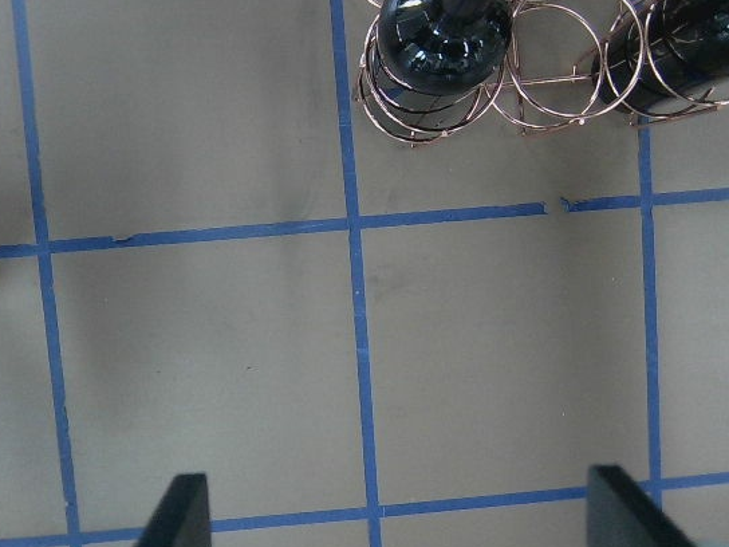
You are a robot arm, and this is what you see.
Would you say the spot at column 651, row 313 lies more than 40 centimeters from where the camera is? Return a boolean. true
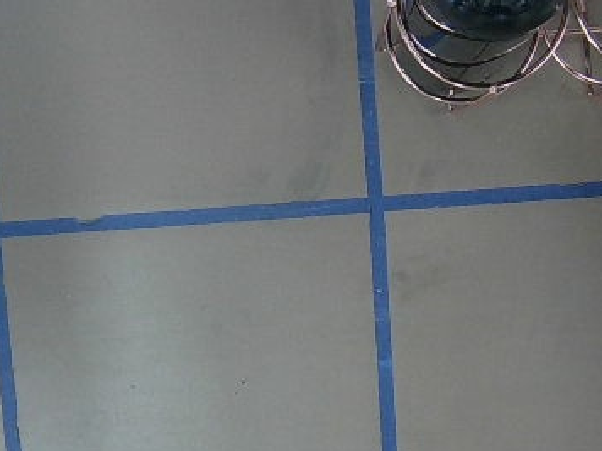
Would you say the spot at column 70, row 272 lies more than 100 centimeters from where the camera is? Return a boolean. false
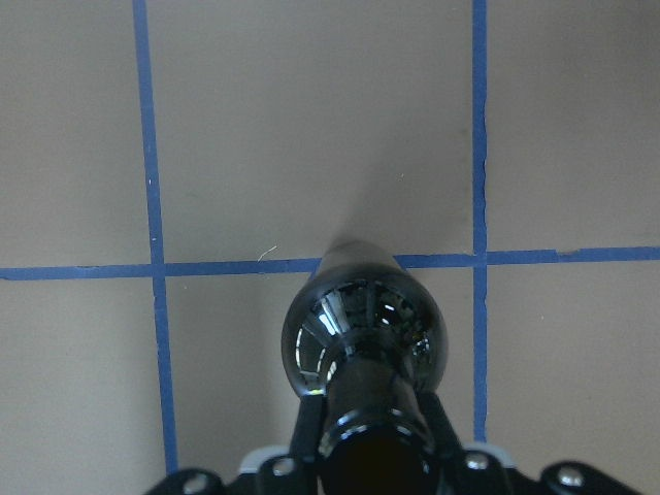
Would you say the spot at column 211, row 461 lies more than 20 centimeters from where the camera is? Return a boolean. true
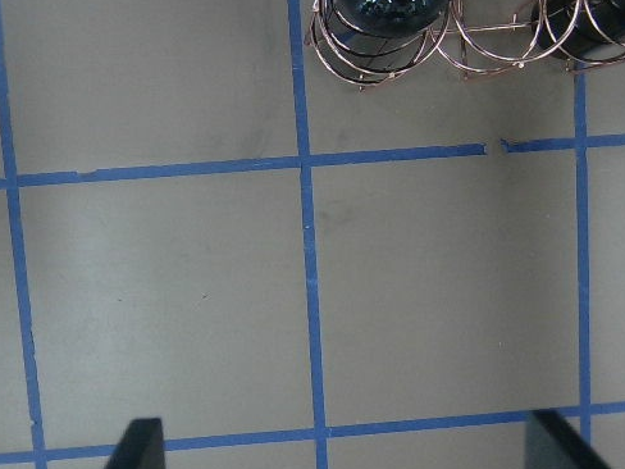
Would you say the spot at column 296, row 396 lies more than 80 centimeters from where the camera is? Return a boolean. false
